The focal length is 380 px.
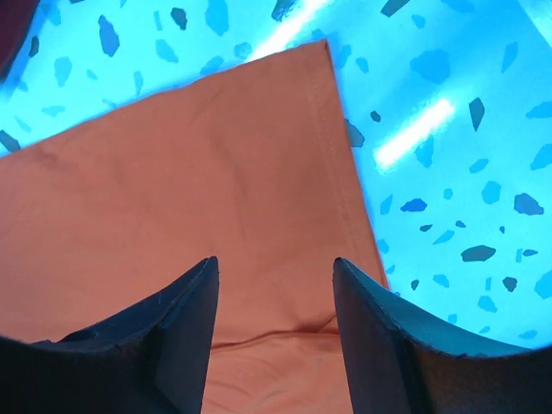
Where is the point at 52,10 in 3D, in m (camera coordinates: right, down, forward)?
(-0.138, -0.122, 0.235)

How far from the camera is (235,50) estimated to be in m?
0.226

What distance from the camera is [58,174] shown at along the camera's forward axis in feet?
0.914

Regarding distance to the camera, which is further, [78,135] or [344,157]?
[78,135]

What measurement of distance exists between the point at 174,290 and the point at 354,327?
5.2 centimetres

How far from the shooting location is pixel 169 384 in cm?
8.0

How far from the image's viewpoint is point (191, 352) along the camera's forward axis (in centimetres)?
10.0

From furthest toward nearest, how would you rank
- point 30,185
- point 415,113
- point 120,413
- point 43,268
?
point 43,268
point 30,185
point 415,113
point 120,413

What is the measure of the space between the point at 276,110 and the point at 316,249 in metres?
0.100

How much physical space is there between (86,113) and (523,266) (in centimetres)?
31.4

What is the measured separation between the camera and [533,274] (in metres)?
0.248

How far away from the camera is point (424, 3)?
0.660 ft

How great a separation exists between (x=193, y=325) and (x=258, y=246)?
0.564ft

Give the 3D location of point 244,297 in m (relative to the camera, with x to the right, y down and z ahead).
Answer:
(-0.025, 0.071, 0.293)

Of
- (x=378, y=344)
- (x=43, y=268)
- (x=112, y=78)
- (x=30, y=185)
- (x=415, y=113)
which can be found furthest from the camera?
(x=43, y=268)

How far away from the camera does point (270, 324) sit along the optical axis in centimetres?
29.9

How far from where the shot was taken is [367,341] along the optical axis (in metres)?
0.090

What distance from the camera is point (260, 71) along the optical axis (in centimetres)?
22.8

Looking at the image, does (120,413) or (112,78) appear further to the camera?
(112,78)

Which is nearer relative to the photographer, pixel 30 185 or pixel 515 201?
pixel 515 201

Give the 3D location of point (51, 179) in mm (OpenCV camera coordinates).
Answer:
(-169, -20, 282)

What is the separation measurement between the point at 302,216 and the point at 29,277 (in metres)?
0.249

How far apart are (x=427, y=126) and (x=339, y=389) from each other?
0.218 m
